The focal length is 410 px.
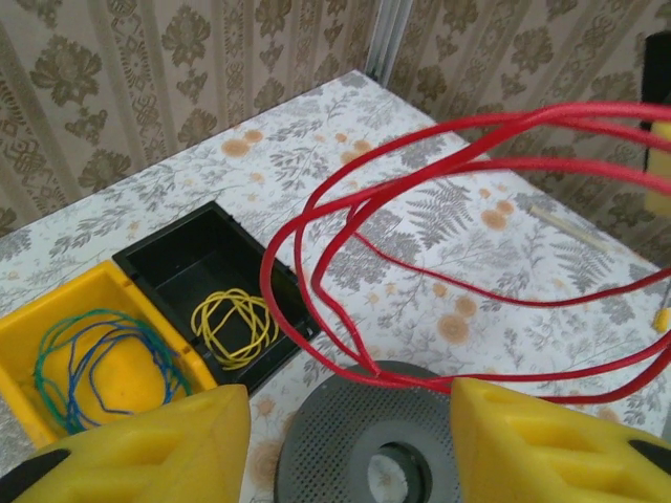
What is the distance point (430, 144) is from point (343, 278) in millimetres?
335

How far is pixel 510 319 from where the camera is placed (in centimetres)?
52.8

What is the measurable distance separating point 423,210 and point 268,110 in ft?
1.01

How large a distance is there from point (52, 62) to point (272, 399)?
39.5 centimetres

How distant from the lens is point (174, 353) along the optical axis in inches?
14.38

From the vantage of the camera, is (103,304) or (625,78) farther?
(625,78)

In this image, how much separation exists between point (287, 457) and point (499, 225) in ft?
1.52

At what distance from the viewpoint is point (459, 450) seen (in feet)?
0.28

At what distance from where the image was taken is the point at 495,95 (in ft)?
2.39

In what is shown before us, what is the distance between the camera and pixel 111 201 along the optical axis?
518 mm

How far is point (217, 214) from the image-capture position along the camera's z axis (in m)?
0.44

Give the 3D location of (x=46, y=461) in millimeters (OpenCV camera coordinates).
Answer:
(-46, 33, 63)

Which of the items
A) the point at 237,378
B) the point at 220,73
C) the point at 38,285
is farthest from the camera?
the point at 220,73

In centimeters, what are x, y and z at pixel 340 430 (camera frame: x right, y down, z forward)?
(0.1, 15.0, 34.3)

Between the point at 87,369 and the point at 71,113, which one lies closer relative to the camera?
the point at 87,369

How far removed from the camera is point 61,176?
0.47 meters

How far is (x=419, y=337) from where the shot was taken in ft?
1.59
